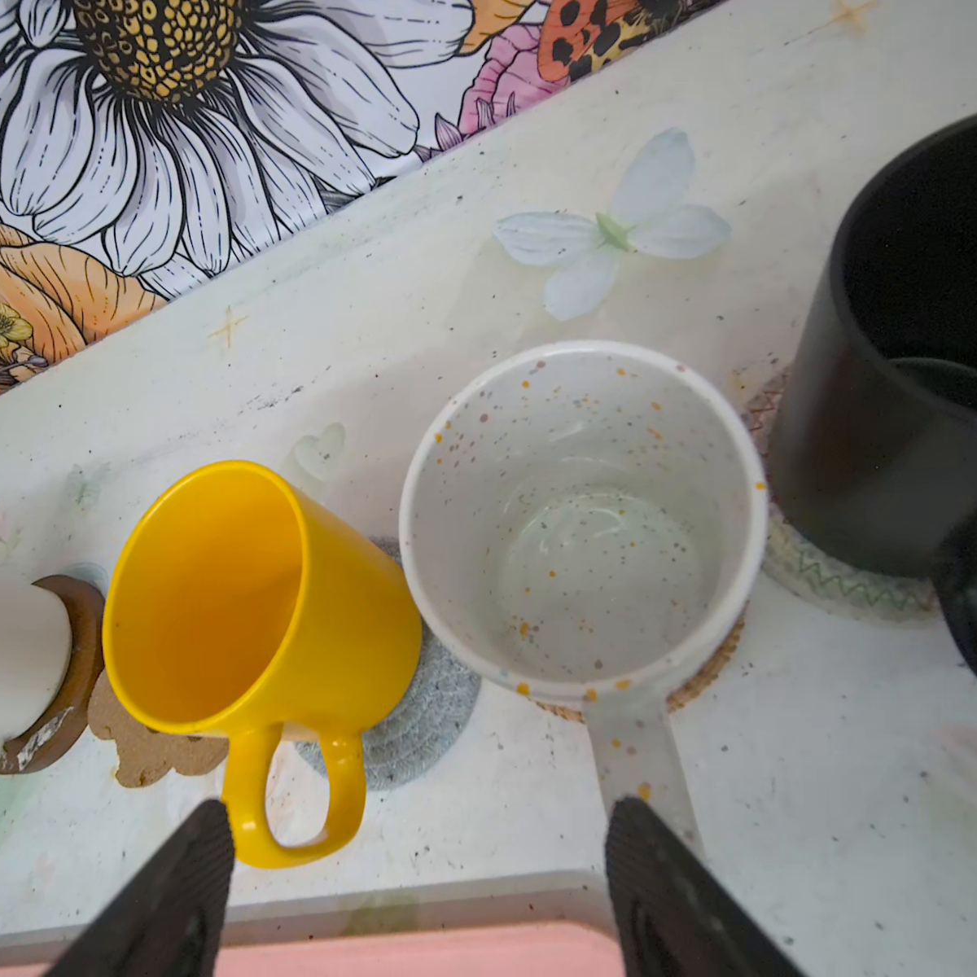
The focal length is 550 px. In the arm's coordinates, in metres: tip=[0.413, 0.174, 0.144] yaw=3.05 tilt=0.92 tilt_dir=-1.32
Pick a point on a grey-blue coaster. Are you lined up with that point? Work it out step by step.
Grey-blue coaster: at (409, 741)
Spot straight below the gripper: (556, 786)
Error right in the image: about -0.059 m
Error up in the image: about 0.017 m
Image right, in the arm's axes = (cos(yaw), sin(yaw)) = (cos(3.05), sin(3.05)) = (-0.996, 0.091)
Image up, in the arm's axes = (-sin(yaw), cos(yaw)) = (-0.091, -0.996)
Move = error right * image right + error up * image up = -0.059 * (-0.996, 0.091) + 0.017 * (-0.091, -0.996) = (0.057, -0.022) m
Goal = tip + move = (0.413, 0.174) + (0.057, -0.022) = (0.470, 0.152) m
Distance to move = sqrt(0.057^2 + (-0.022)^2) = 0.061 m
Lined up (within 0.02 m)? 0.061 >= 0.02, so no
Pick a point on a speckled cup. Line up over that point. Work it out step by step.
Speckled cup: at (583, 497)
Spot straight below the gripper: (556, 786)
Error right in the image: about 0.024 m
Error up in the image: about 0.102 m
Image right, in the arm's axes = (cos(yaw), sin(yaw)) = (cos(3.05), sin(3.05)) = (-0.996, 0.091)
Image up, in the arm's axes = (-sin(yaw), cos(yaw)) = (-0.091, -0.996)
Move = error right * image right + error up * image up = 0.024 * (-0.996, 0.091) + 0.102 * (-0.091, -0.996) = (-0.033, -0.099) m
Goal = tip + move = (0.413, 0.174) + (-0.033, -0.099) = (0.380, 0.075) m
Distance to move = sqrt((-0.033)^2 + (-0.099)^2) = 0.104 m
Lined up to begin with (within 0.02 m)? 0.104 >= 0.02, so no
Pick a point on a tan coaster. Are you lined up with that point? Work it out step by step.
Tan coaster: at (154, 751)
Spot straight below the gripper: (556, 786)
Error right in the image: about -0.203 m
Error up in the image: about 0.014 m
Image right, in the arm's axes = (cos(yaw), sin(yaw)) = (cos(3.05), sin(3.05)) = (-0.996, 0.091)
Image up, in the arm's axes = (-sin(yaw), cos(yaw)) = (-0.091, -0.996)
Move = error right * image right + error up * image up = -0.203 * (-0.996, 0.091) + 0.014 * (-0.091, -0.996) = (0.201, -0.032) m
Goal = tip + move = (0.413, 0.174) + (0.201, -0.032) = (0.614, 0.142) m
Distance to move = sqrt(0.201^2 + (-0.032)^2) = 0.204 m
Lined up (within 0.02 m)? 0.204 >= 0.02, so no
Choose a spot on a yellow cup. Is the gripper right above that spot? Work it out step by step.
Yellow cup: at (208, 581)
Spot straight below the gripper: (556, 786)
Error right in the image: about -0.114 m
Error up in the image: about 0.071 m
Image right, in the arm's axes = (cos(yaw), sin(yaw)) = (cos(3.05), sin(3.05)) = (-0.996, 0.091)
Image up, in the arm's axes = (-sin(yaw), cos(yaw)) = (-0.091, -0.996)
Move = error right * image right + error up * image up = -0.114 * (-0.996, 0.091) + 0.071 * (-0.091, -0.996) = (0.107, -0.081) m
Goal = tip + move = (0.413, 0.174) + (0.107, -0.081) = (0.520, 0.093) m
Distance to move = sqrt(0.107^2 + (-0.081)^2) = 0.134 m
Lined up (within 0.02 m)? 0.134 >= 0.02, so no
